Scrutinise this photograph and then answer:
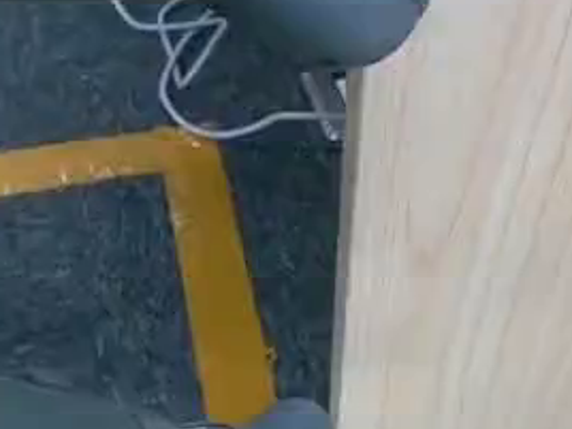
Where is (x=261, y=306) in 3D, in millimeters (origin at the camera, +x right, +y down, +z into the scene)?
(-21, 90, 918)

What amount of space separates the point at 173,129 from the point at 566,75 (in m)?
0.821

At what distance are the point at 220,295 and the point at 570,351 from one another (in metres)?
0.549

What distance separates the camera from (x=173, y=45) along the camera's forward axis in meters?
1.152

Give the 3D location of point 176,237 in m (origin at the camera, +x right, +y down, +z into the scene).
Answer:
(-0.107, 0.024, 0.967)

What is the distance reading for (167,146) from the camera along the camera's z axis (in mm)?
1047

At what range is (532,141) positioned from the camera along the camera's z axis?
0.290 m

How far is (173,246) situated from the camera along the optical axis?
3.145ft

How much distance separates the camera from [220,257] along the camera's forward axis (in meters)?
0.954

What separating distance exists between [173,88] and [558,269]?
802mm

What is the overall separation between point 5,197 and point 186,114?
214mm

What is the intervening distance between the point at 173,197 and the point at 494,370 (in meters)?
0.635

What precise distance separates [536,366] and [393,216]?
0.491 feet

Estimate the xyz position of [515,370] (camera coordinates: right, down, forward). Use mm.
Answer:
(105, 71, 410)

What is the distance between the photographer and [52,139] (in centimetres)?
104.4

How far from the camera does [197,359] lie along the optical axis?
87.6cm

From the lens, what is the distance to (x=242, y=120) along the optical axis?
1074 millimetres

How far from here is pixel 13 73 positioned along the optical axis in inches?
43.48
